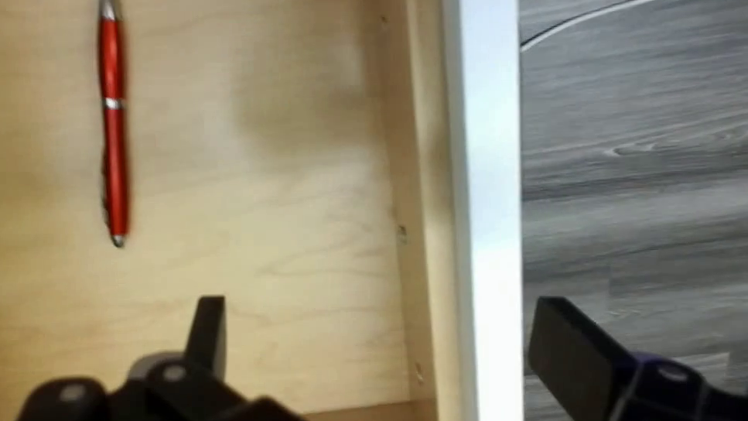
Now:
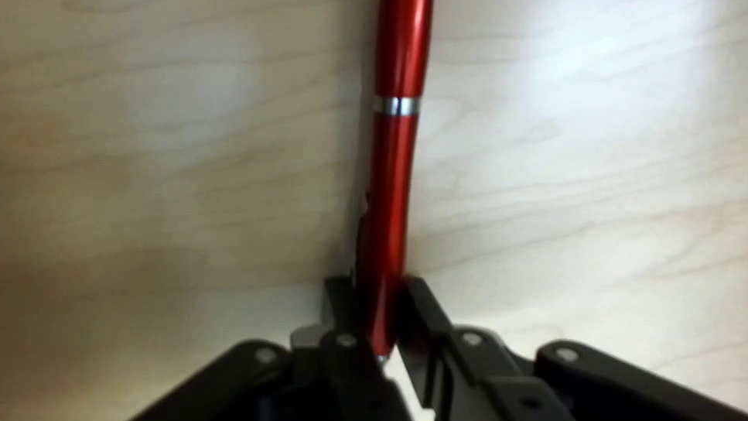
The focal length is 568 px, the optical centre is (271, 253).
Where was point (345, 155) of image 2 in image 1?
[96, 124]
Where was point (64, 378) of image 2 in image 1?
out of view
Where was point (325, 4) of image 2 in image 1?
[78, 48]
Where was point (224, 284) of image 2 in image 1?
[40, 191]
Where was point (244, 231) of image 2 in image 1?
[48, 162]
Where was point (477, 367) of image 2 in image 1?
on the gripper
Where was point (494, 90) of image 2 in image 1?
[167, 95]
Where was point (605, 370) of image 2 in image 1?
on the gripper
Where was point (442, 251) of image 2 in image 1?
[154, 179]
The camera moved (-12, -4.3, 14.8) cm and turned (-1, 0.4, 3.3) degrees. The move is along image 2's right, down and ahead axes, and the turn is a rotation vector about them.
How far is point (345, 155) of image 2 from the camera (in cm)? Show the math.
In image 1: (96, 124)
Lens distortion: small
Corrected for the turn = (96, 124) rotated by (1, -0.4, -3.3) degrees = (83, 124)
Shift in x = 83 - 345 = -262 px
Pixels from centre = 83 - 271 = -188 px
Depth = (focal length × move right - pixels from centre × move ahead) / shift = (568 × (-12) - (-188) × 14.8) / (-262) = (-6816 - (-2782.4)) / (-262) = -4033.6 / (-262) = 15.4 cm
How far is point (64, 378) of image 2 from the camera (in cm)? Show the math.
In image 1: out of view, so can't triangulate
Depth ≈ 18.3 cm
